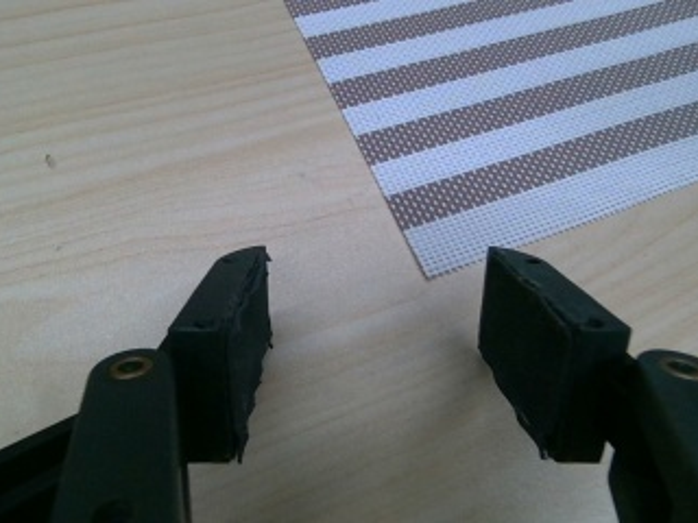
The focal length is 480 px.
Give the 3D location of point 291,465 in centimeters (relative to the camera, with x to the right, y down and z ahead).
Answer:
(-1.2, 4.3, 9.8)

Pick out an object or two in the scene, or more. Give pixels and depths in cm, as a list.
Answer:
- striped placemat (574,110): 15.0 cm

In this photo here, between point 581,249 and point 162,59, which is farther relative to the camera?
point 162,59

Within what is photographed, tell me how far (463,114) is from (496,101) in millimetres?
13

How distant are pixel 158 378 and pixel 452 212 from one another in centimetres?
9.0

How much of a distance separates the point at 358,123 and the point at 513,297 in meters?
0.081

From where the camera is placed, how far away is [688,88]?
0.158 m

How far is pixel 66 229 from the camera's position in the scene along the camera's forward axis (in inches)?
4.75

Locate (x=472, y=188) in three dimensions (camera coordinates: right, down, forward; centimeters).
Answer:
(3.4, -2.0, 13.3)

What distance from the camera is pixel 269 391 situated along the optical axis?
105mm

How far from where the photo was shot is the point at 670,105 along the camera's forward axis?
0.504 feet

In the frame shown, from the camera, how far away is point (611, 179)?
0.138 m

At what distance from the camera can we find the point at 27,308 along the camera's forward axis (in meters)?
0.110

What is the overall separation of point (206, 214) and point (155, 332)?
3.4 cm

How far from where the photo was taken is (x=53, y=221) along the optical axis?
0.398ft

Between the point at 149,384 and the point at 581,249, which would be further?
the point at 581,249

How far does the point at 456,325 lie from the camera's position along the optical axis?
0.115 m

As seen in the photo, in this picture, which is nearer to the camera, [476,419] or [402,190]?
[476,419]
